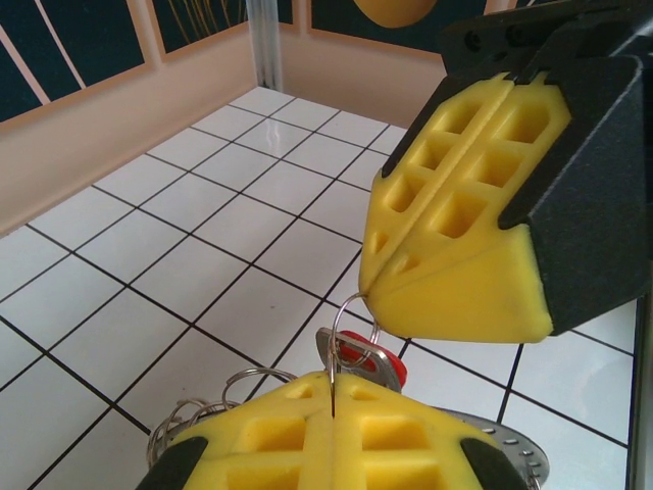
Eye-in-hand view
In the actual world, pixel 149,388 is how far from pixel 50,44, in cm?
45.4cm
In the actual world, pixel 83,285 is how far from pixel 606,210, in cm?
50.3cm
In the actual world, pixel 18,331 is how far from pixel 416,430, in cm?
48.0cm
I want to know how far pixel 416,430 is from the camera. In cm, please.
7.0cm
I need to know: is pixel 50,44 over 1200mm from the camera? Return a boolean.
False
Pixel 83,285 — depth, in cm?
45.6cm
